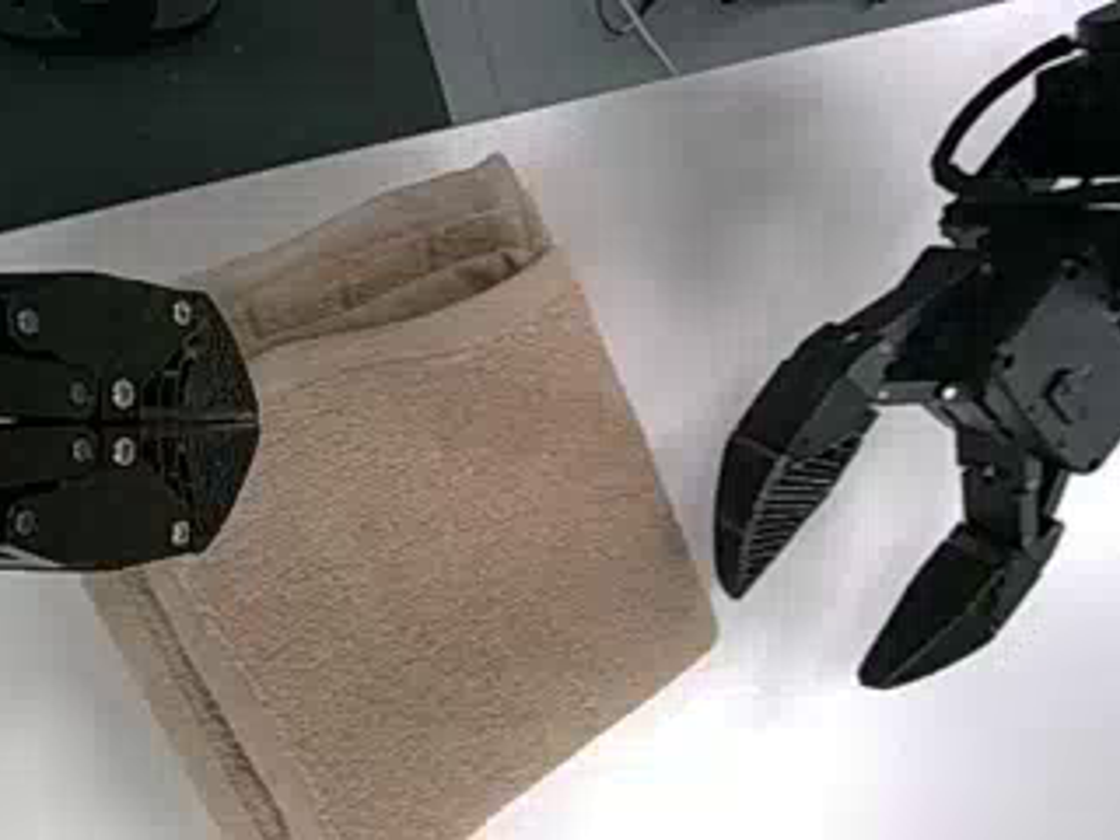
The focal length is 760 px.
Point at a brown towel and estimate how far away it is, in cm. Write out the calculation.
Pixel: (435, 610)
Endpoints: (123, 647), (634, 425)
Apparent span = √((634 − 123)² + (647 − 425)²) = 557 px
Physical span ≈ 17.9 cm
Distance = focal length × physical span / apparent span = 760 × 17.9 / 557 = 24.4 cm
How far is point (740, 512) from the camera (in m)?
0.251
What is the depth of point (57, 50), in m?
0.631
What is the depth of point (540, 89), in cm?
123.8
